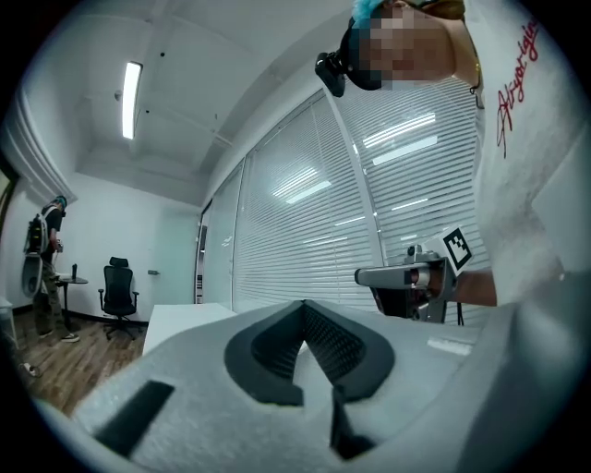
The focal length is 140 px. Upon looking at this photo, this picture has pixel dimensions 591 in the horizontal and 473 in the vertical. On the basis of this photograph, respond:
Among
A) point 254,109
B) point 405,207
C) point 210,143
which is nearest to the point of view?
point 405,207

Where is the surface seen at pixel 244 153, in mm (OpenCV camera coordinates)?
(-691, -985, 1480)

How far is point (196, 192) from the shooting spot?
8.589 ft

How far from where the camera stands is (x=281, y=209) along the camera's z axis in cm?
84.7

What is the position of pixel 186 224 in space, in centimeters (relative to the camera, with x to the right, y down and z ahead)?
(-233.8, -21.6, 234.7)

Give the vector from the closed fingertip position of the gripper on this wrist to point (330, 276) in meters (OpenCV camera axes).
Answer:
(0.114, 0.124, 0.453)

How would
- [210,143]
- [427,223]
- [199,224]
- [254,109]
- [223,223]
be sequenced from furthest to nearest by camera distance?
[199,224] → [210,143] → [254,109] → [223,223] → [427,223]

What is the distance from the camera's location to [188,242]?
2330 mm

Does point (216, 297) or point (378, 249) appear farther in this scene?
point (216, 297)

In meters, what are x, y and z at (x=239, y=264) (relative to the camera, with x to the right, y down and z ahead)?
(-0.496, 0.243, 1.054)

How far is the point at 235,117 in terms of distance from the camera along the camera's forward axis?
1.79 metres

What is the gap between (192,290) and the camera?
2188 millimetres

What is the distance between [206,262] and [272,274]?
4.760ft

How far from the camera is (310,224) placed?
2.227ft

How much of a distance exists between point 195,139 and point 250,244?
2.67m

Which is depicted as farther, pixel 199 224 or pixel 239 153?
pixel 199 224

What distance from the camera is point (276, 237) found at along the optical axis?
824mm

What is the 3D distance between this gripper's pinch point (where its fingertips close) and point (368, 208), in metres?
0.47

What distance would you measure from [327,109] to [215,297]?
6.483ft

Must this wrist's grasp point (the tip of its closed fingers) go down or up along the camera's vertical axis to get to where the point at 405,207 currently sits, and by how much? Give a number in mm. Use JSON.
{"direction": "up", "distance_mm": 149}

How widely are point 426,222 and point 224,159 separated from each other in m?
2.86

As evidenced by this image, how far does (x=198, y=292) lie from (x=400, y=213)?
10.601ft

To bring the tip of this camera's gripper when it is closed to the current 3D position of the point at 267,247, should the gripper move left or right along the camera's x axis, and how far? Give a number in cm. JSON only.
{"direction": "left", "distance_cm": 22.3}

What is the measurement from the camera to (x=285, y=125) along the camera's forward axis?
105.5 centimetres

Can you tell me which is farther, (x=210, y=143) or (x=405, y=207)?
(x=210, y=143)

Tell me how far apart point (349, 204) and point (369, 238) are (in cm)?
17.5

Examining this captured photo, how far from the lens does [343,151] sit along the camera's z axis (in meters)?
0.62
